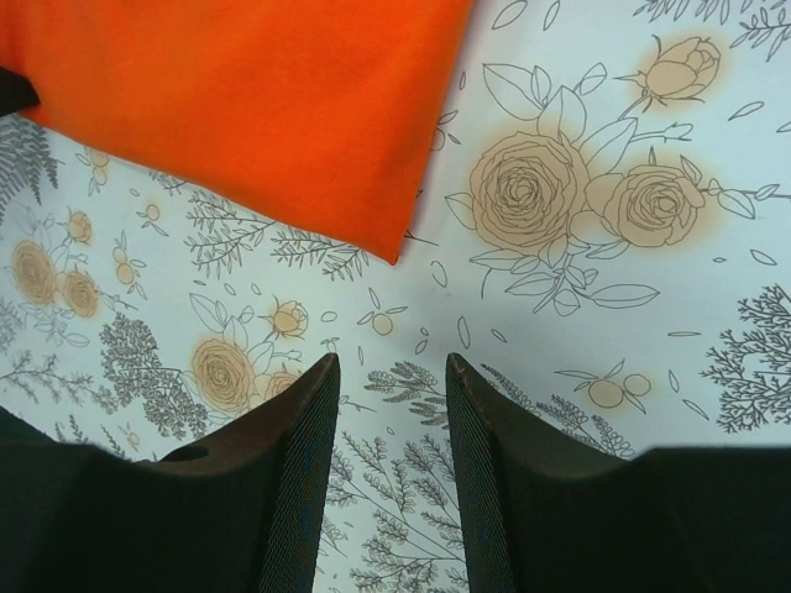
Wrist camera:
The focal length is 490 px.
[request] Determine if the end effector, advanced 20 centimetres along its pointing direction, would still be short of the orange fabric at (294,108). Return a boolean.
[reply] false
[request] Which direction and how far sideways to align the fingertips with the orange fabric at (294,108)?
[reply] left 1.4 inches
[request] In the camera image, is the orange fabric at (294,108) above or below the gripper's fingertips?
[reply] above
